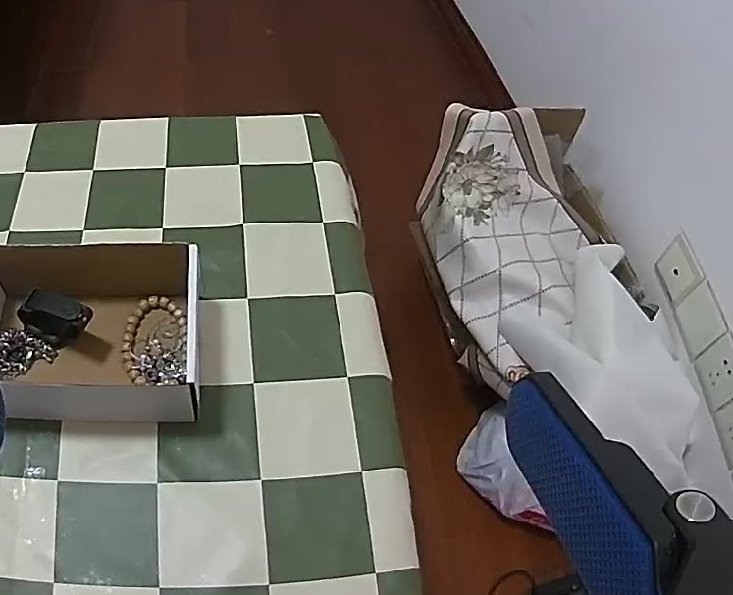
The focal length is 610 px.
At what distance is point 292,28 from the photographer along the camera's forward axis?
1.509 metres

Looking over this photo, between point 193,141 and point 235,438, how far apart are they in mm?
328

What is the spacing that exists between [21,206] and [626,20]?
0.954 m

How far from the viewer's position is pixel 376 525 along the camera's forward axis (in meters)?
0.432

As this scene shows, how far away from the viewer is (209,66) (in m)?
1.372

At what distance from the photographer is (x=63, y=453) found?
1.344ft

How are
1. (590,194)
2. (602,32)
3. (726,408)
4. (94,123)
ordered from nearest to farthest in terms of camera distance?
(94,123) → (726,408) → (602,32) → (590,194)

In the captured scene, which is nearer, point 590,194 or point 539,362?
point 539,362

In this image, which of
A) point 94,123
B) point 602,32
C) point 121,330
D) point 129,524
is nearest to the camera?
point 129,524

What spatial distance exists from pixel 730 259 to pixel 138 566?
2.634ft

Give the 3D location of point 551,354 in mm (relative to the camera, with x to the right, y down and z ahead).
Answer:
(242, 78, 763)

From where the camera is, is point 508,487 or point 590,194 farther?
point 590,194

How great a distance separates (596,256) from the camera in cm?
82.5

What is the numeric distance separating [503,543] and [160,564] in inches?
25.02

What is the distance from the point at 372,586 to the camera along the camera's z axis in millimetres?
405

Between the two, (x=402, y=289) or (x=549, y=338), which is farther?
(x=402, y=289)

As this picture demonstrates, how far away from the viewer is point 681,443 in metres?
0.710

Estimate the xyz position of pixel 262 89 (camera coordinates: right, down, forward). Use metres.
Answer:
(-0.239, -0.488, 1.350)

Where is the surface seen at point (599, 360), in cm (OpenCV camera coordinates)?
(29.6, 8.6, 72.8)

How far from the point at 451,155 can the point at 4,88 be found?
1.088 m

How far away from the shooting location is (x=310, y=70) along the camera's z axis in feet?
4.655

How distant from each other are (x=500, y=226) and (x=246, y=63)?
0.841m

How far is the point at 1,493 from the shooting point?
0.380 meters
